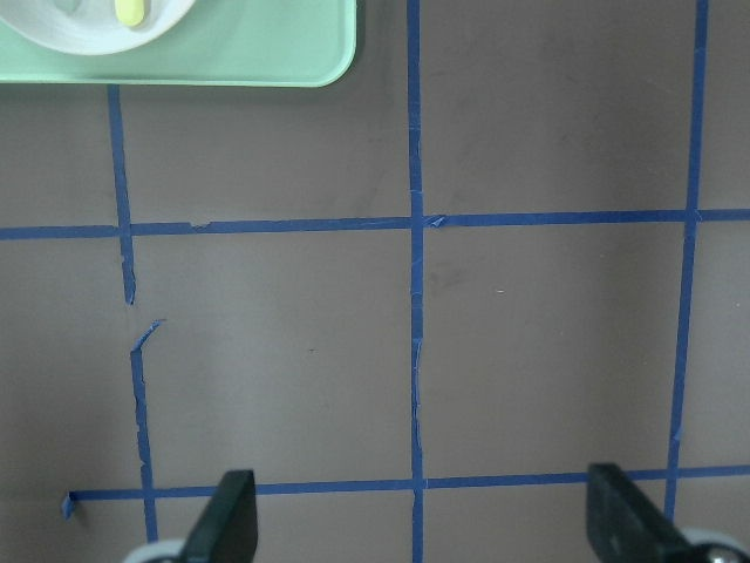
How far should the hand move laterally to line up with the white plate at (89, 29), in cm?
Probably 24.0 cm to the left.
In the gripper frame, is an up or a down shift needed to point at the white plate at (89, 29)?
The gripper should go up.
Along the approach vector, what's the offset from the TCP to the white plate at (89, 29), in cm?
28.6 cm forward.
